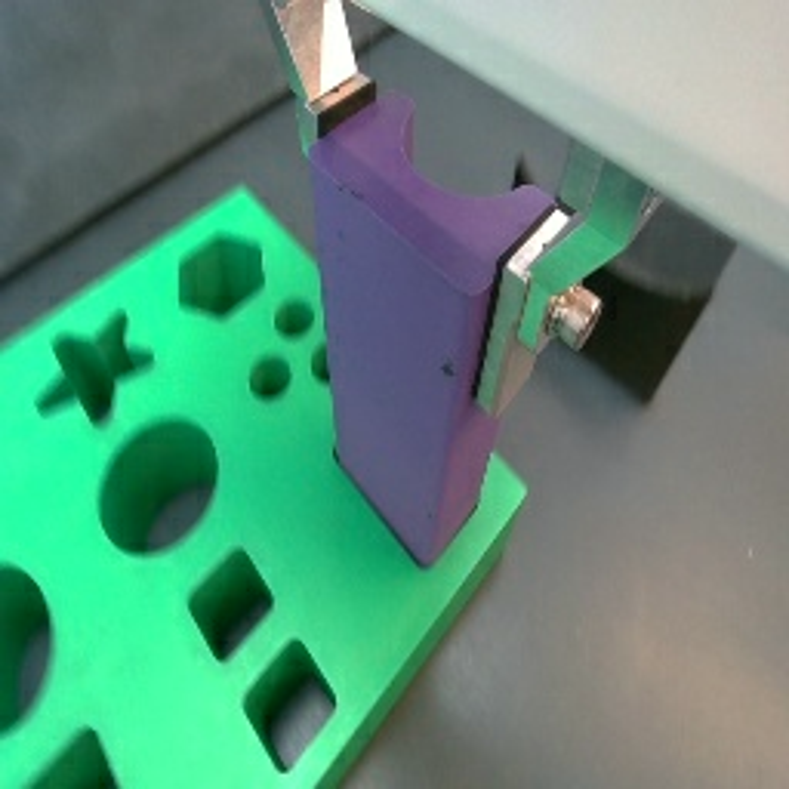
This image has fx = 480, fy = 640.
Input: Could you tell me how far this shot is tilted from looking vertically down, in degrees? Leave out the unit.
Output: 36
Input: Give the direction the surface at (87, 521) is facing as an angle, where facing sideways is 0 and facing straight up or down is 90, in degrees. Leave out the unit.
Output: 89
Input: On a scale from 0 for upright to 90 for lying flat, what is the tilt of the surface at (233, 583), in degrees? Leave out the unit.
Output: 3
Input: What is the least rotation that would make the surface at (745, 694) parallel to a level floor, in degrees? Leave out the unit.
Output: 0
